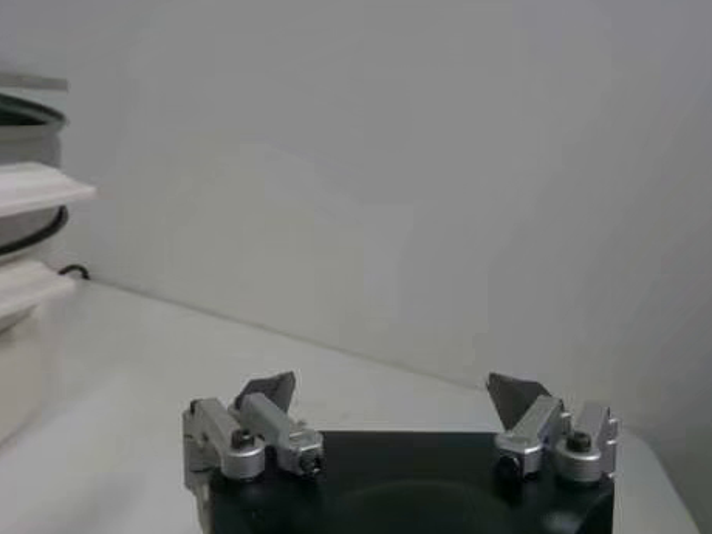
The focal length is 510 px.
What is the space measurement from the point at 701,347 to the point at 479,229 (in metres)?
0.252

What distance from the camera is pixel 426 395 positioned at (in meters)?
0.530

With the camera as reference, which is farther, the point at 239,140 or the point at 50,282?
the point at 239,140

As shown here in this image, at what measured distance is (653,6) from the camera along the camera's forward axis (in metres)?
0.433

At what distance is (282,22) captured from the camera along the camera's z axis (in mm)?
512

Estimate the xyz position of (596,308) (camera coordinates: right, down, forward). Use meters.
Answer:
(0.246, 0.043, 0.510)

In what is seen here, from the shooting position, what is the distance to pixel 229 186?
567 millimetres

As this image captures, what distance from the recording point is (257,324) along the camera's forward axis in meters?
0.599

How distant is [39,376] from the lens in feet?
1.239

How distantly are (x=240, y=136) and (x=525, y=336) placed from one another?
0.373 meters

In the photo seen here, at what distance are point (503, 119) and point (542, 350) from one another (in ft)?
0.796

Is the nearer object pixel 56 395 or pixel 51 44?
pixel 56 395

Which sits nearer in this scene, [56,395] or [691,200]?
[56,395]

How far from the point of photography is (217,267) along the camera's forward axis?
1.950 ft

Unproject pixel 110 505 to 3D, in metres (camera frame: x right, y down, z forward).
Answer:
(-0.159, 0.154, 0.331)

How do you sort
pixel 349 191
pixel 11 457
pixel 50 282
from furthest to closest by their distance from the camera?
1. pixel 349 191
2. pixel 11 457
3. pixel 50 282

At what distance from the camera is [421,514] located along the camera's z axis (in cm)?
12.5

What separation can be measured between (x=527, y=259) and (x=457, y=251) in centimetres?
7.1

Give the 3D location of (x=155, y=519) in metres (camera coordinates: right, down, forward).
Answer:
(-0.129, 0.162, 0.328)

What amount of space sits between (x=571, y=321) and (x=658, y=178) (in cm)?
16.1

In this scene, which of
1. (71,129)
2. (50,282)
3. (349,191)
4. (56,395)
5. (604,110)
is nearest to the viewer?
(50,282)

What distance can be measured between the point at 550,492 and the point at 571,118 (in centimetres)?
41.8

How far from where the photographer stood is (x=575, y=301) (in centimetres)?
51.3
